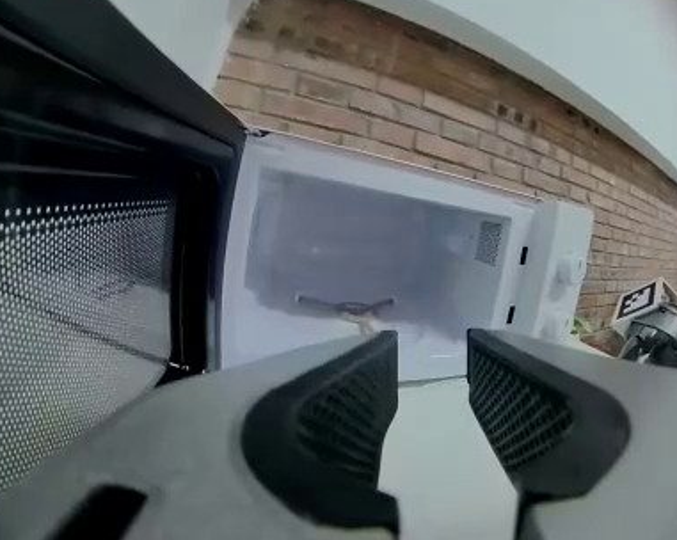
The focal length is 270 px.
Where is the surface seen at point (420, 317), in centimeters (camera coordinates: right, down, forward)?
(13.1, 8.2, 43.9)

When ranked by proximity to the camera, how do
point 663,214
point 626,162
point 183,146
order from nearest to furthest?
1. point 183,146
2. point 626,162
3. point 663,214

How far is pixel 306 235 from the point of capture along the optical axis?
528 millimetres

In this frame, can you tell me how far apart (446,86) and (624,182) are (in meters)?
0.99

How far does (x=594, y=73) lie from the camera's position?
41.0cm

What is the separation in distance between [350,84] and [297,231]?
1.186 ft

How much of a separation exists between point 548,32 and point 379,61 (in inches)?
19.09

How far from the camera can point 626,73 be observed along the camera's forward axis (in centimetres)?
40.9

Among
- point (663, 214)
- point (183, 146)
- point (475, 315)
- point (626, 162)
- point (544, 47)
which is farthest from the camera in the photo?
point (663, 214)

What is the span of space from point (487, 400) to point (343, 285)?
0.44m

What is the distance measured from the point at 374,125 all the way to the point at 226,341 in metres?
0.53

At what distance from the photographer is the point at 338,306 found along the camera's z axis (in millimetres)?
448

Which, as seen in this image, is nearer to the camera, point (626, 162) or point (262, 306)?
point (262, 306)

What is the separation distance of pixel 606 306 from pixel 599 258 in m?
0.27

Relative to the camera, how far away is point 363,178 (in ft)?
0.79

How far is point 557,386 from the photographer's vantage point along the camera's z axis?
0.189ft

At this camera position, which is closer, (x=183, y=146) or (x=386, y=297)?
(x=183, y=146)

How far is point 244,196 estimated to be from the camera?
23.9cm

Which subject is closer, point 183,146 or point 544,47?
point 183,146

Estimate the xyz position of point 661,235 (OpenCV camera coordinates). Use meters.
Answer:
(1.812, -0.070, 0.821)

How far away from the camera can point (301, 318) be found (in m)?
0.40

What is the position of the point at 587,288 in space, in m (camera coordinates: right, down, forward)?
(0.958, 0.135, 0.785)

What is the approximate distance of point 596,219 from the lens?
711 mm
